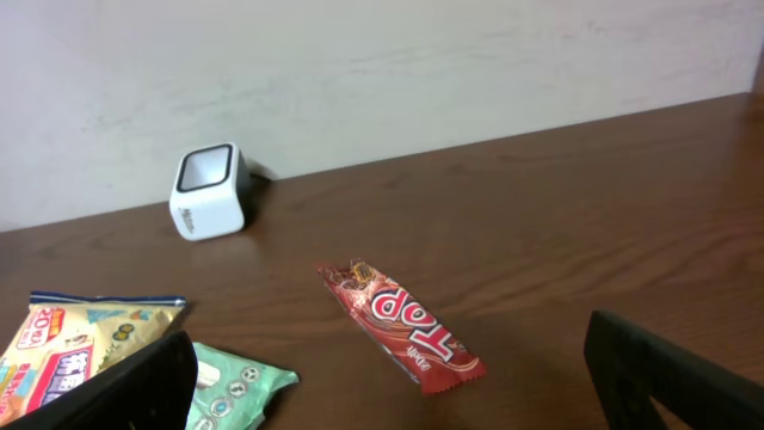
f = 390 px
* **the green packet at <240, 382> vertical offset from gripper line, tool frame:** 144 millimeters down
* **forward distance from the fingertips along the approach axis to the small white box at <213, 184>:** 376 millimeters
* **the green packet at <240, 382> forward separation from the fingertips along the approach axis:** 120 millimeters
* **left/right shift for the green packet at <240, 382>:** 95 millimeters left
